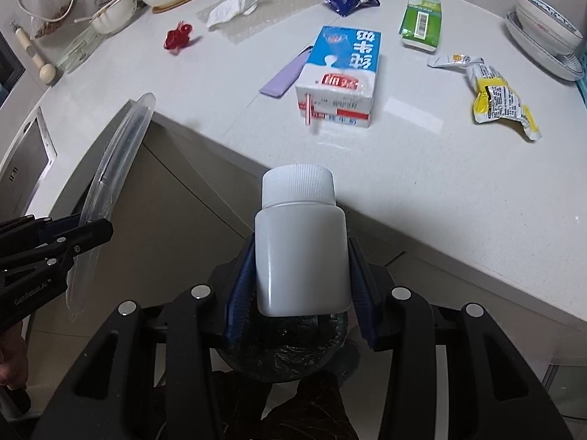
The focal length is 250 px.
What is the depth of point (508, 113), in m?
0.188
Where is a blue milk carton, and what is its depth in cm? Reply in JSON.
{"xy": [341, 73], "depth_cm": 20.1}
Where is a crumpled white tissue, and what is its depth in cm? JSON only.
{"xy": [238, 5], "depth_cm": 33.3}
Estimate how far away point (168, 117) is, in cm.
26.1
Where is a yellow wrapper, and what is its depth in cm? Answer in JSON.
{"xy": [499, 101], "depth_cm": 19.6}
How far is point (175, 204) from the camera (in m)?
0.517
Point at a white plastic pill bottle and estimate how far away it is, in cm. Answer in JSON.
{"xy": [300, 243], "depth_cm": 9.9}
